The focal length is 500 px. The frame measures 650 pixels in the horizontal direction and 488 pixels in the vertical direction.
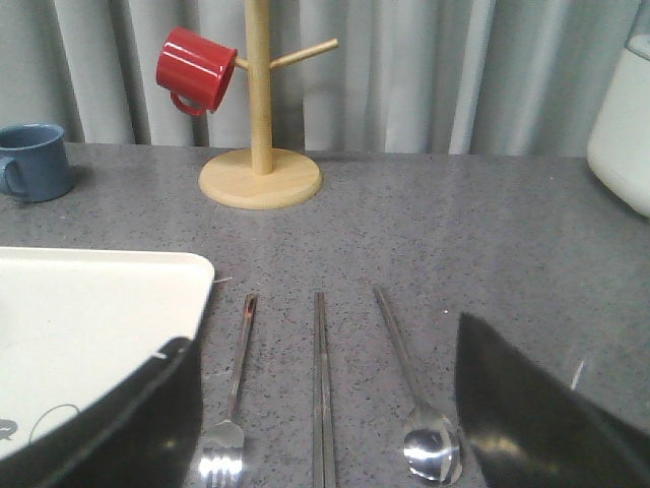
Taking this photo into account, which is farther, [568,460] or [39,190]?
[39,190]

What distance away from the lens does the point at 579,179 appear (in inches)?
25.32

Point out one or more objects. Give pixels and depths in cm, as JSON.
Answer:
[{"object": "spoon", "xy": [408, 378], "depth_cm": 36.1}, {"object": "white vessel", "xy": [624, 122], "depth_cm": 55.1}, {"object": "fork", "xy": [237, 378], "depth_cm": 35.7}]

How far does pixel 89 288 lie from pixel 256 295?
0.142m

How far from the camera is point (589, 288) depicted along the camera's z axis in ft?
1.499

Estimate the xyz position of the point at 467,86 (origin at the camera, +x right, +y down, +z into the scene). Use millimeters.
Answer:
(189, -189, 654)

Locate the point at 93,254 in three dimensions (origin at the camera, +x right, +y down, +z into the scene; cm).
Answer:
(-20.8, 2.0, 46.0)

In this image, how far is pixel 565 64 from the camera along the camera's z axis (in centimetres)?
64.9

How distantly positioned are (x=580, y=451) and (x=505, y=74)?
676mm

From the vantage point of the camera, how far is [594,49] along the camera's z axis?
0.636m

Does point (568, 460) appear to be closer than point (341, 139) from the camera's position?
Yes

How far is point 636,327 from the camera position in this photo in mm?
414

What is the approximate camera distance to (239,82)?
0.660m

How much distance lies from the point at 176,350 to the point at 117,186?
53.6 centimetres

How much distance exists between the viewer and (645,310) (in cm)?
43.3

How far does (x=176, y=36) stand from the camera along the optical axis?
0.514m

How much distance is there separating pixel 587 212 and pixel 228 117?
1.535 ft

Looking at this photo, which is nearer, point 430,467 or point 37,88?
point 430,467
